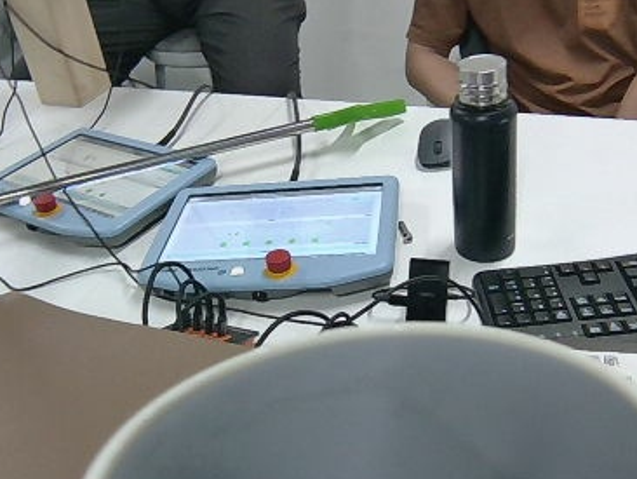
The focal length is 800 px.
Quick one: depth of pixel (315, 187) (mm)? Digits only. -> 1043
Compare the depth of pixel (14, 474) and pixel (242, 60); which is closer to the camera? -> pixel (14, 474)
Depth to pixel (202, 209), please. (Unit: mm) Digits only. -> 1035
Give me the range from the camera to pixel (296, 218). (Unit: mm) Digits only. -> 985
Now find how far pixel (242, 60) is from pixel (181, 65). (Unit: mm) Digits only. -> 213
From the camera's point of view, which is nearer: pixel (181, 65) or pixel (239, 382)? -> pixel (239, 382)
